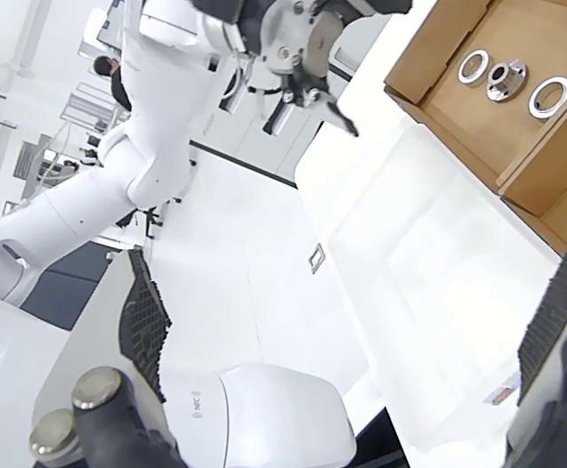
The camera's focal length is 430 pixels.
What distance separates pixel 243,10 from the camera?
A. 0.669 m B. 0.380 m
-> B
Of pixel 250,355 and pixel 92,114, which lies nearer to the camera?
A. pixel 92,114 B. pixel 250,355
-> B
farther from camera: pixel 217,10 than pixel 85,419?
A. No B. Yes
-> B
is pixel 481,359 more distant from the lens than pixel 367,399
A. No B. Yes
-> A
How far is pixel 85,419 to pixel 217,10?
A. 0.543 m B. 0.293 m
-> B
